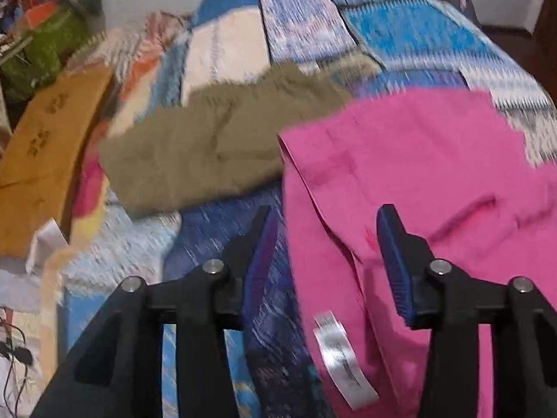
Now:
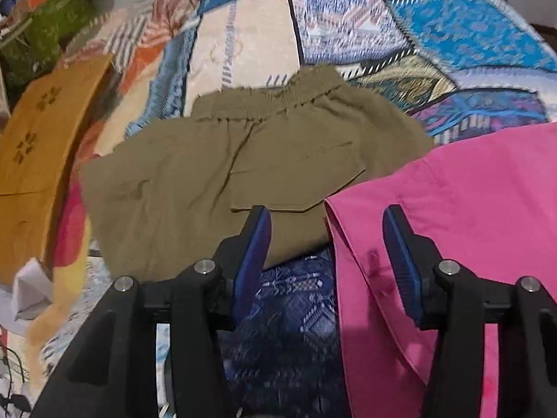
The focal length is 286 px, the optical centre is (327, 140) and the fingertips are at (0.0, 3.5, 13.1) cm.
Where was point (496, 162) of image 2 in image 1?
[408, 113]
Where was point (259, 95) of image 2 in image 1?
[237, 86]
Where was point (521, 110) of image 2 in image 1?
[441, 82]
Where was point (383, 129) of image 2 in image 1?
[324, 98]
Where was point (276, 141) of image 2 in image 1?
[249, 114]
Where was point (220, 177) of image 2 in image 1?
[210, 140]
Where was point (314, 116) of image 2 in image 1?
[276, 96]
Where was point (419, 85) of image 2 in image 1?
[357, 70]
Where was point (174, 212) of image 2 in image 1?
[176, 163]
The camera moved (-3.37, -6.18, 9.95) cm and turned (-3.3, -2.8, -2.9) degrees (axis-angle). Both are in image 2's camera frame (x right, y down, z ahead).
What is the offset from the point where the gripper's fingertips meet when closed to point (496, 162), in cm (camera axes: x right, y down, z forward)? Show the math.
In image 1: (408, 113)
Lens distortion: too large to triangulate
Estimated depth: about 21.0 cm
Right of the camera: about 14.3 cm
Down from the camera: about 1.8 cm
From the fingertips = (right, down, depth) - fingertips = (14.3, 1.8, 21.0) - (0.0, 3.5, 13.1) = (14.3, -1.7, 7.9) cm
Between the fingers? no
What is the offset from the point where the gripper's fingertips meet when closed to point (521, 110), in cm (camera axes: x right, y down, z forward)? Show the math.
In image 1: (441, 82)
Lens distortion: too large to triangulate
Estimated depth: about 26.2 cm
Right of the camera: about 21.6 cm
Down from the camera: about -3.4 cm
From the fingertips = (right, down, depth) - fingertips = (21.6, -3.4, 26.2) - (0.0, 3.5, 13.1) = (21.6, -6.9, 13.1) cm
Between the fingers? no
